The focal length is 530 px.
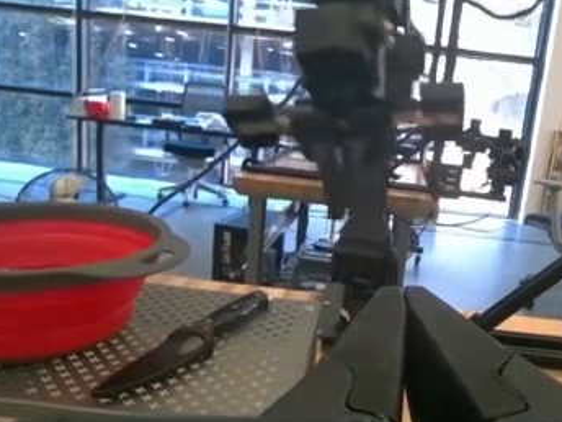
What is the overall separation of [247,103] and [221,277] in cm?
218.1

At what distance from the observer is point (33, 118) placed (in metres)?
4.35

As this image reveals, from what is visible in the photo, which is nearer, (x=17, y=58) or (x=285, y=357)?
(x=285, y=357)

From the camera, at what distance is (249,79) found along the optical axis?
3.97 meters

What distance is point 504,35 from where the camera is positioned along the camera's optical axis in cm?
363.0

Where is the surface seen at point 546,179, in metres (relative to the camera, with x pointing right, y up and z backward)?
(1.876, 0.227, -3.514)

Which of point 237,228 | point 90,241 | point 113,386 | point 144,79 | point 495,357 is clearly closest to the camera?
point 495,357

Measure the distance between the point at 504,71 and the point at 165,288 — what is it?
3779 mm

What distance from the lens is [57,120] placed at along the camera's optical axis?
14.129 ft

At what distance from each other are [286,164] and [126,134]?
6.636 ft

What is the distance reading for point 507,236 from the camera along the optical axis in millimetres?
3851

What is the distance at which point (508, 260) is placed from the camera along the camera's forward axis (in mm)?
3535

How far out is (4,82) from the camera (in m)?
4.35

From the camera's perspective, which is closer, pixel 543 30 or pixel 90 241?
pixel 90 241

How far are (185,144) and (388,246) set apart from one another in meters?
3.29

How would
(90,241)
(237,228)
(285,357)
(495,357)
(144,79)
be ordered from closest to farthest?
(495,357) < (285,357) < (90,241) < (237,228) < (144,79)

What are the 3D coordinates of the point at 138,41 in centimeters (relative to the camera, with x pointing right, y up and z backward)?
(-103.0, 124.3, -409.7)

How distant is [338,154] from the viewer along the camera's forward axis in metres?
0.39

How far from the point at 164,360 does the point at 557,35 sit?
12.900 feet

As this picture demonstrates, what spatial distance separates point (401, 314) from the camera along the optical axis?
8.8 cm

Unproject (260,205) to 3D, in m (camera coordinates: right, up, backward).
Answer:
(-0.068, 0.020, -1.987)

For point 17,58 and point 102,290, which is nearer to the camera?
point 102,290

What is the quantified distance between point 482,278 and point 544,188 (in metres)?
0.86
